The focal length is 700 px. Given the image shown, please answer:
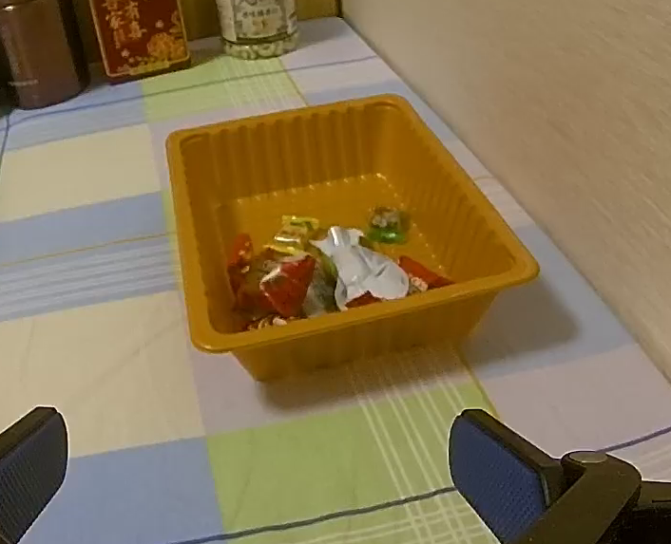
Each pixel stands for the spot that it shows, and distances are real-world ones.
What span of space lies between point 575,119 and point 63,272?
1.369ft

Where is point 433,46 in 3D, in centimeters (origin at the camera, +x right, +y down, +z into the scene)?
(10.3, -22.8, 69.6)

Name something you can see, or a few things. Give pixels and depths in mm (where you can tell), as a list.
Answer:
- wrapped snacks [324, 272]
- worktop [70, 295]: 531 mm
- orange tray [478, 200]: 489 mm

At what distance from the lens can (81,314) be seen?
1.687ft

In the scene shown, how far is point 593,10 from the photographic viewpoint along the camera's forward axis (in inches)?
16.81

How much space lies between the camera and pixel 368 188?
62.2cm

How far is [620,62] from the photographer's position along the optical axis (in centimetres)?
41.8

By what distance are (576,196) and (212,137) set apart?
300mm

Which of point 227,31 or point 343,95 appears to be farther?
point 227,31

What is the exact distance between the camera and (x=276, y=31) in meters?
0.838

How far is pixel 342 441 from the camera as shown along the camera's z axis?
0.416 meters

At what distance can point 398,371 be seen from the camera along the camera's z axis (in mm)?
459

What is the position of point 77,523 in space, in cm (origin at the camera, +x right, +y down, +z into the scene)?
(-14.5, 14.6, 37.3)

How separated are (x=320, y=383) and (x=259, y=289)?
7.2 centimetres

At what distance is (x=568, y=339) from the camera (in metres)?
0.472

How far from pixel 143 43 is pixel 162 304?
425 millimetres

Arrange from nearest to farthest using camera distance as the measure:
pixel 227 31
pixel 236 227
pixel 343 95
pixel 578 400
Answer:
pixel 578 400, pixel 236 227, pixel 343 95, pixel 227 31

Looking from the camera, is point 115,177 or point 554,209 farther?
point 115,177
